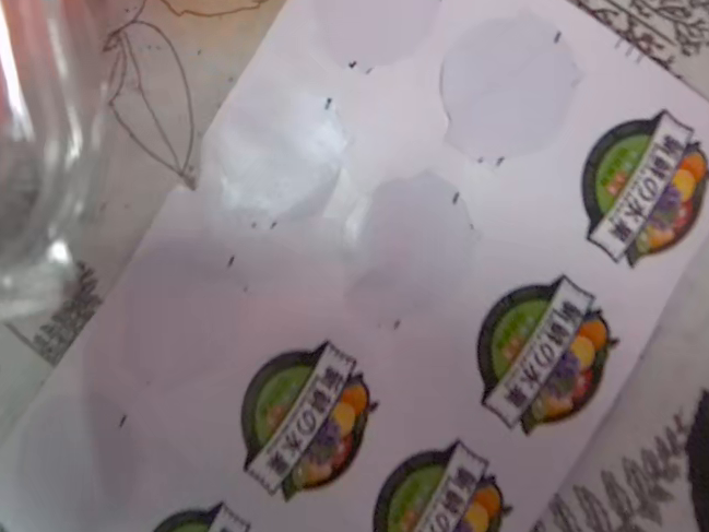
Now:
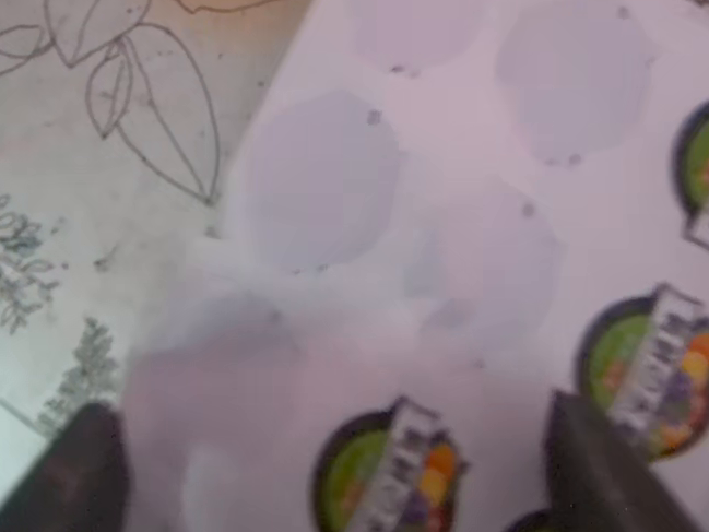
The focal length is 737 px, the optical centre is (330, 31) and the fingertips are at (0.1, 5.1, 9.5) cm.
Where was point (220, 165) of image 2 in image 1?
[192, 143]
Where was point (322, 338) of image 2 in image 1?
[268, 283]
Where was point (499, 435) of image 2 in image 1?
[406, 384]
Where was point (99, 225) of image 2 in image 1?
[92, 186]
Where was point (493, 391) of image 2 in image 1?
[405, 347]
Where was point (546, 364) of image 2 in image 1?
[454, 331]
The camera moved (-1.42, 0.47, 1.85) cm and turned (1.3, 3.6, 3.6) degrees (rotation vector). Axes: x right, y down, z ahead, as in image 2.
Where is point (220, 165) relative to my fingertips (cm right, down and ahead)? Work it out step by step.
Match in image 1: (192, 143)
Lens distortion: small
With the camera's turn undone = (192, 143) rotated by (-1.3, -3.6, -3.6) degrees = (151, 172)
Parallax in x = 151 - 220 = -69 px
Pixels from centre = 151 - 330 = -179 px
Depth = (focal length × move right - pixels from centre × move ahead) / parallax = (737 × (-1.42) - (-179) × 1.85) / (-69) = (-1046.54 - (-331.15)) / (-69) = -715.39 / (-69) = 10.4 cm
Right of the camera = (x - centre x) × depth / focal length = (220 - 330) × 10.4 / 737 = -1.6 cm
Down from the camera = (y - centre y) × depth / focal length = (165 - 31) × 10.4 / 737 = 1.9 cm
From the fingertips = (right, down, depth) - fingertips = (-1.6, 1.9, 10.4) - (0.1, 5.1, 9.5) = (-1.7, -3.2, 0.9) cm
Is that point where the fingertips would close? no
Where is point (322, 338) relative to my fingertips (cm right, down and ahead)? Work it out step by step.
Match in image 1: (268, 283)
Lens distortion: small
With the camera's turn undone = (268, 283) rotated by (-1.3, -3.6, -3.6) degrees = (237, 308)
Parallax in x = 237 - 322 = -85 px
Pixels from centre = 237 - 330 = -93 px
Depth = (focal length × move right - pixels from centre × move ahead) / parallax = (737 × (-1.42) - (-93) × 1.85) / (-85) = (-1046.54 - (-172.05)) / (-85) = -874.49 / (-85) = 10.3 cm
Right of the camera ≈ -0.1 cm
Down from the camera ≈ 4.0 cm
From the fingertips = (right, down, depth) - fingertips = (-0.1, 4.0, 10.3) - (0.1, 5.1, 9.5) = (-0.2, -1.1, 0.8) cm
Is that point where the fingertips would close? maybe
